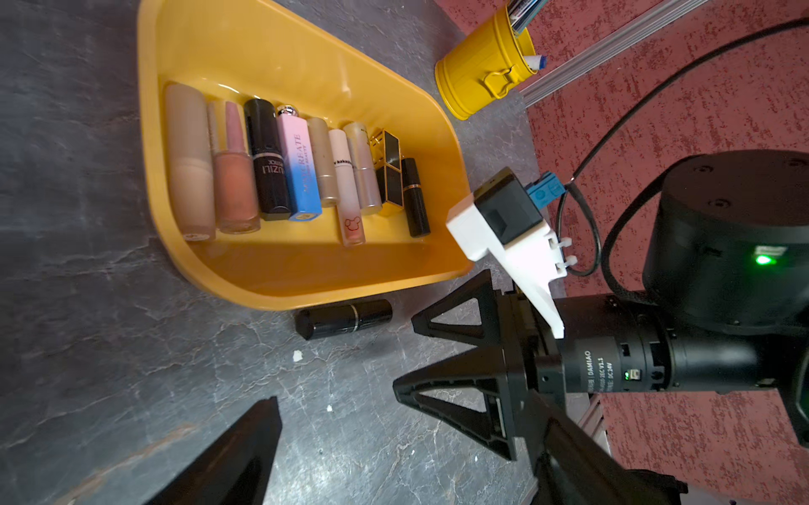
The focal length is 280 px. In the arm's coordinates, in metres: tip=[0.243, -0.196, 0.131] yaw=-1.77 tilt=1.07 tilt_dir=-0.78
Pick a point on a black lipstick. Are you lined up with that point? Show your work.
Black lipstick: at (343, 319)
Going straight down, the gripper lands at: (260, 388)
Gap right in the picture ≈ 0.041 m
Gap up in the picture ≈ 0.042 m
Picture right, in the arm's axes = (cos(yaw), sin(yaw)) = (cos(-1.77), sin(-1.77)) = (-0.198, -0.980)
Picture up, in the arm's axes = (-sin(yaw), cos(yaw)) = (0.980, -0.198)
Move = gap right · picture right + gap up · picture up = 0.041 · (-0.198, -0.980) + 0.042 · (0.980, -0.198) = (0.033, -0.048) m
Goal = tip + move = (0.243, -0.196) + (0.033, -0.048) = (0.276, -0.244) m
Length of the move = √(0.033² + (-0.048)²) = 0.058 m
Lined up (within 0.02 m)? 0.058 ≥ 0.02, so no
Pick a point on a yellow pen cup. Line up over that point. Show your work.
Yellow pen cup: at (476, 83)
Going straight down, the gripper lands at: (260, 388)
Gap right in the picture ≈ 0.209 m
Gap up in the picture ≈ 0.356 m
Picture right, in the arm's axes = (cos(yaw), sin(yaw)) = (cos(-1.77), sin(-1.77)) = (-0.198, -0.980)
Picture up, in the arm's axes = (-sin(yaw), cos(yaw)) = (0.980, -0.198)
Move = gap right · picture right + gap up · picture up = 0.209 · (-0.198, -0.980) + 0.356 · (0.980, -0.198) = (0.307, -0.275) m
Goal = tip + move = (0.243, -0.196) + (0.307, -0.275) = (0.550, -0.471) m
Length of the move = √(0.307² + (-0.275)²) = 0.412 m
Lined up before the move (within 0.02 m)? 0.412 ≥ 0.02, so no
